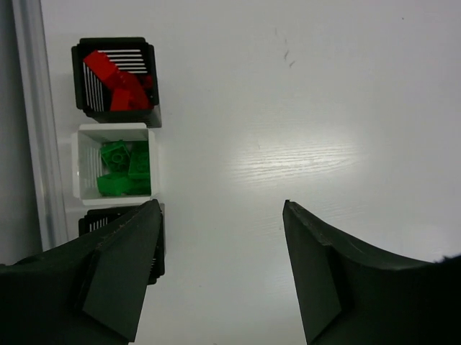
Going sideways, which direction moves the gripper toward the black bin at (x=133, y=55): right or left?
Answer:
left
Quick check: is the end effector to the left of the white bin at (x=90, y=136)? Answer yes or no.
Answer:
no
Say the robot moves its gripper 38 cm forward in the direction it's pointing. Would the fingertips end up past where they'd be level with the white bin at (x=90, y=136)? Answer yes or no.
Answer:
yes
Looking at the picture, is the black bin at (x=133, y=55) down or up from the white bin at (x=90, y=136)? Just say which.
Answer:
up
